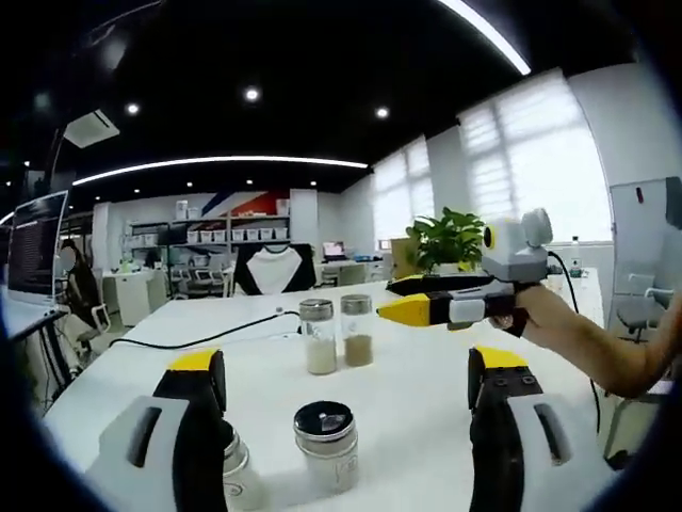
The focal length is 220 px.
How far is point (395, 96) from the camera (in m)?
2.439
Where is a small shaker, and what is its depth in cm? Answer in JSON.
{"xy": [325, 431], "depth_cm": 11.0}
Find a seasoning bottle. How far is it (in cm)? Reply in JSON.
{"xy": [356, 306], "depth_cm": 36.0}
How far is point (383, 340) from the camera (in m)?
0.468
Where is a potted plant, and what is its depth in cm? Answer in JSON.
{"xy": [449, 240], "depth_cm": 82.8}
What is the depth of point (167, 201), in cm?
400.5
